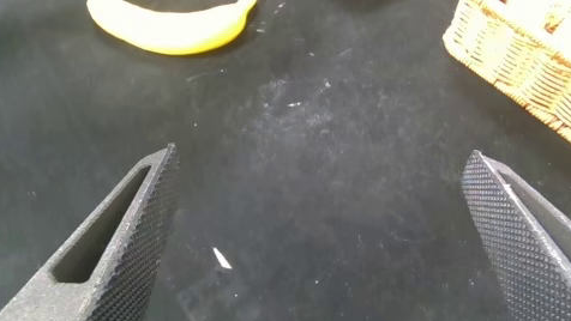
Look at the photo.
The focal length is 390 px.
Any idea how far the spot at (257, 219) is from the spot at (492, 234)? (in cm)
Answer:
22 cm
Does the camera see the spot at (492, 234) at a greater distance than the spot at (341, 272)? Yes or no?
Answer:
No
Is the spot at (408, 294) less than 50 cm away from where the picture was taken? Yes or no?
Answer:
Yes
Which of the spot at (424, 145) or the spot at (518, 192) is the shorter distance from the camera?
Answer:
The spot at (518, 192)
